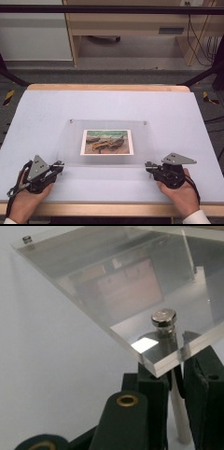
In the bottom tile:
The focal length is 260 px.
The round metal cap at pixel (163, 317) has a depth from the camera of 2.9 in.
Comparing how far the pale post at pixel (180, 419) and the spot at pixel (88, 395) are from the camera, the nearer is the pale post at pixel (180, 419).
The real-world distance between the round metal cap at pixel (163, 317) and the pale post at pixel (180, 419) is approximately 1.7 in.
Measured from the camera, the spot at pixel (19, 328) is 7.5 in away.
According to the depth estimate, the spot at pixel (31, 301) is 8.3 in from the camera.
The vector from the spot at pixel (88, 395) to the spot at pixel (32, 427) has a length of 1.3 in.
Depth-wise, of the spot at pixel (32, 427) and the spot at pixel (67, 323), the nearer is the spot at pixel (32, 427).
